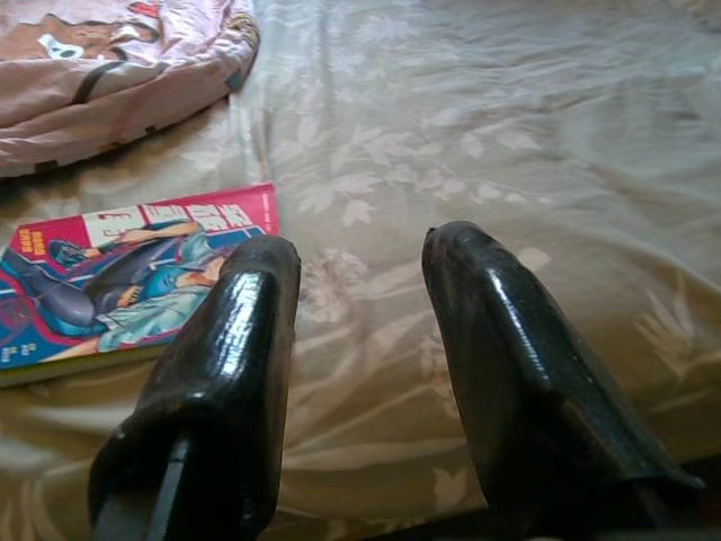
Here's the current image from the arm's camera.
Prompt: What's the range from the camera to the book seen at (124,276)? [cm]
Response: About 30.8 centimeters from the camera.

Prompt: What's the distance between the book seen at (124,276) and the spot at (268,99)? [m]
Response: ~0.262 meters

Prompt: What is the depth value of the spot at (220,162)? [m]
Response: The spot at (220,162) sits about 0.411 meters away.

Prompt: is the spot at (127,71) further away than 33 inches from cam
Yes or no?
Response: no

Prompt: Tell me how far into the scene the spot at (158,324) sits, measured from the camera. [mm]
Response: 278 millimeters, roughly.

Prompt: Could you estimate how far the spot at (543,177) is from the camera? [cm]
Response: The depth is 37.3 centimeters.

